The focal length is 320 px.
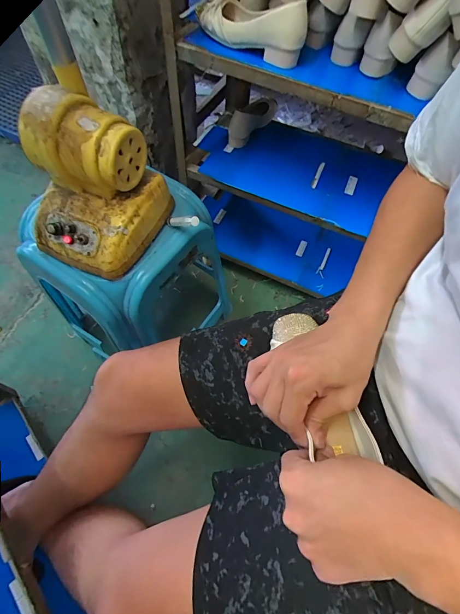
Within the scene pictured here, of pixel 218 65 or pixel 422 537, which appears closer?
pixel 422 537

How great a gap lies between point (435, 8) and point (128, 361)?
0.65 meters

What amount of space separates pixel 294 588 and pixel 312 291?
79.9 centimetres

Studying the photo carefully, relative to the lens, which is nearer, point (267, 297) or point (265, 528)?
point (265, 528)

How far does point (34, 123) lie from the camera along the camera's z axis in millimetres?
438

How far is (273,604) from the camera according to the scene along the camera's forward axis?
1.044ft

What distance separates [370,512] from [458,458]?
0.10 m

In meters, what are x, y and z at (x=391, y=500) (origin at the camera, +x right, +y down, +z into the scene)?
(0.113, 0.134, 0.221)

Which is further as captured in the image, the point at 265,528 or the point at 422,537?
the point at 265,528

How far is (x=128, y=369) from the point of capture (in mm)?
461

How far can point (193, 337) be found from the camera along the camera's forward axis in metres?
0.47

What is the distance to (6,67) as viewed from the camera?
1338 mm

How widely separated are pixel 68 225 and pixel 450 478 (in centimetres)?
58.4

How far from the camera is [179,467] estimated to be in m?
0.87

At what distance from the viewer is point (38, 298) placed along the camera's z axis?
1059 mm

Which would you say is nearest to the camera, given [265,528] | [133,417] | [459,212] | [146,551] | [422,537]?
[422,537]

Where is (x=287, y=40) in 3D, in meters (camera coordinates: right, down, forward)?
(0.096, -0.446, 0.531)

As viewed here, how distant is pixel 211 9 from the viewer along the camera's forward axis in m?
0.57

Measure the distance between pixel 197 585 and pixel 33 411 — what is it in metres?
0.75

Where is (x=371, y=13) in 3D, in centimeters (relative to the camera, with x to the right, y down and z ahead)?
(21.7, -44.8, 48.4)

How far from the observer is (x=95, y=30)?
59.1 cm

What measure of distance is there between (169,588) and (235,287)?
849 mm

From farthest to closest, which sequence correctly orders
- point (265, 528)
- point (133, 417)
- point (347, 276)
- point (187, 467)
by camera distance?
point (347, 276)
point (187, 467)
point (133, 417)
point (265, 528)
